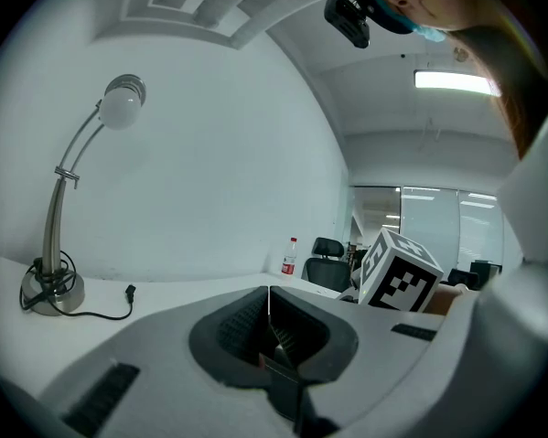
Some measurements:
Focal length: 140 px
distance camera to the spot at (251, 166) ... 61 centimeters
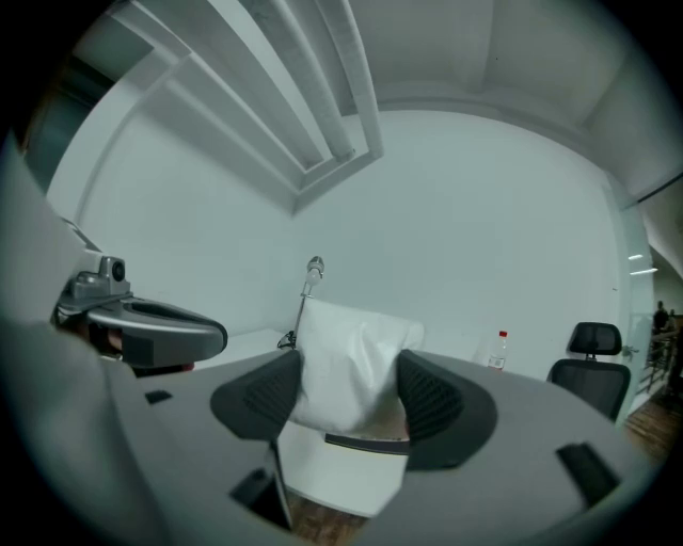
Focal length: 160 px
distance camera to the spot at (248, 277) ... 72 centimeters
